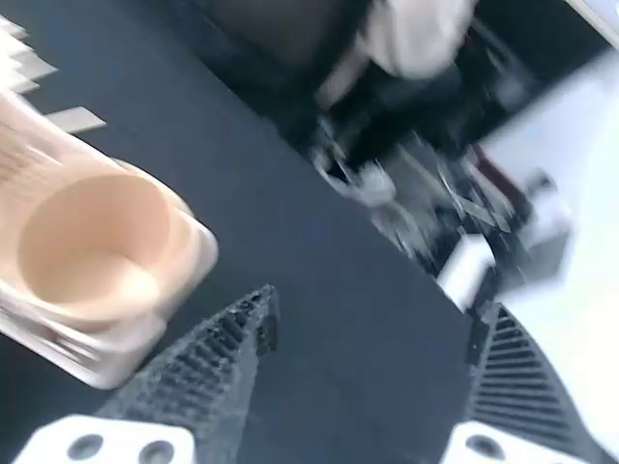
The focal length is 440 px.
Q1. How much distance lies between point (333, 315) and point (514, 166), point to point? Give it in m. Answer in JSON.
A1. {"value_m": 1.454}

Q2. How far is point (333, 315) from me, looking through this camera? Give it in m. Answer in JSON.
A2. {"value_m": 0.426}

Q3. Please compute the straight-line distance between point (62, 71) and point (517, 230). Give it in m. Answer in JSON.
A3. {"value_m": 1.271}

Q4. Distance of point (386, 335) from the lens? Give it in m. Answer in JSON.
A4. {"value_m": 0.442}

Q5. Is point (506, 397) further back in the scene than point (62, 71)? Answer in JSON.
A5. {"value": false}

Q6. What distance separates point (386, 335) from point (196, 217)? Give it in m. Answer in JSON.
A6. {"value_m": 0.220}

